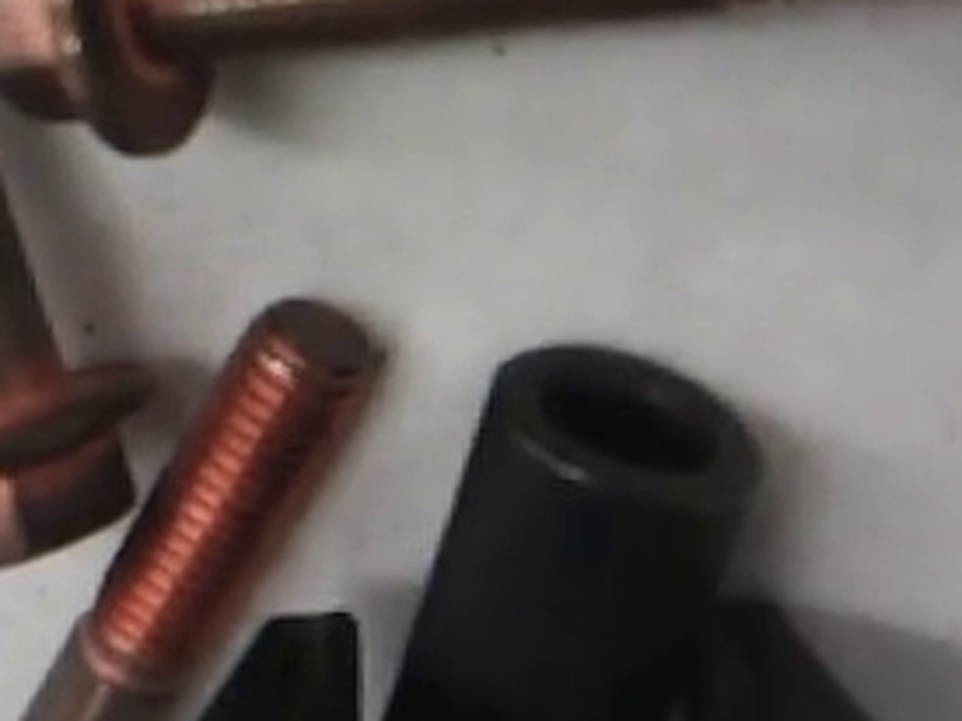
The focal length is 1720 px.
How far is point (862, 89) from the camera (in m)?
0.107
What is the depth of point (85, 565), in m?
0.132
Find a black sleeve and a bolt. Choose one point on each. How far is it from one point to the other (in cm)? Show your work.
Black sleeve: at (561, 610), depth ~ 10.2 cm
Bolt: at (173, 575), depth ~ 11.5 cm
Difference across the image ~ 2.6 cm
Depth difference = 11.5 - 10.2 = 1.3 cm
Distance = sqrt(difference across the image**2 + depth difference**2) = sqrt(2.6**2 + 1.3**2) = 2.9 cm
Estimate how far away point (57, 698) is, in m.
0.120
